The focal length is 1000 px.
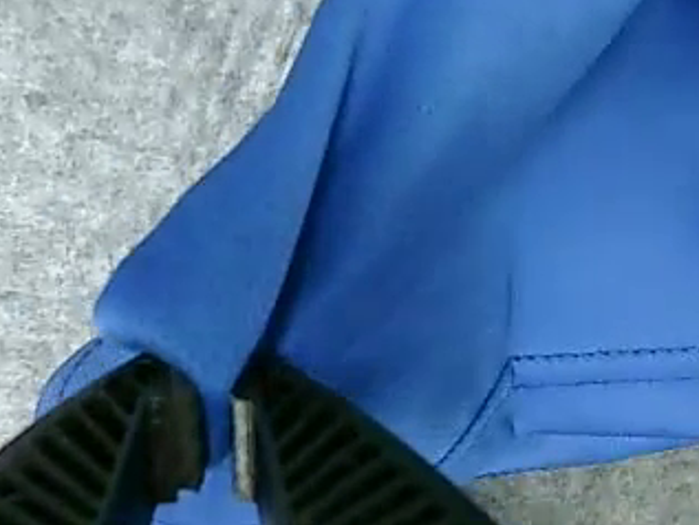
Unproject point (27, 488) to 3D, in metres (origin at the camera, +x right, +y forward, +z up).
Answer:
(-0.032, 0.098, -0.022)

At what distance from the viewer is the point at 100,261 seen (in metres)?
0.21

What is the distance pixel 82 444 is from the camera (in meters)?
0.11

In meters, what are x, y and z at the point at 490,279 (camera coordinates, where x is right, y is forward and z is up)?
(0.026, 0.194, -0.003)

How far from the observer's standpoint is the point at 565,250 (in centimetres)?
19.9

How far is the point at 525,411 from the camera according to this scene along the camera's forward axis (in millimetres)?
205

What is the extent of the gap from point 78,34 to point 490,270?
0.09 metres

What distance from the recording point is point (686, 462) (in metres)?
0.25

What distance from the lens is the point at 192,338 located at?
131 mm

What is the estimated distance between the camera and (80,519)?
9.6cm

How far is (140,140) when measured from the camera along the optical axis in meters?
0.20

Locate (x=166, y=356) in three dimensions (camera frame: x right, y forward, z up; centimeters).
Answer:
(-2.4, 12.9, -1.2)

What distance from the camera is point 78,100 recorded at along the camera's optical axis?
18.9 cm

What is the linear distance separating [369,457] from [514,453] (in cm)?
10.8

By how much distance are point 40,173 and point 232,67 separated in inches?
1.75

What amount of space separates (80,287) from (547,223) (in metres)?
0.10

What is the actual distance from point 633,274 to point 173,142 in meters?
0.09
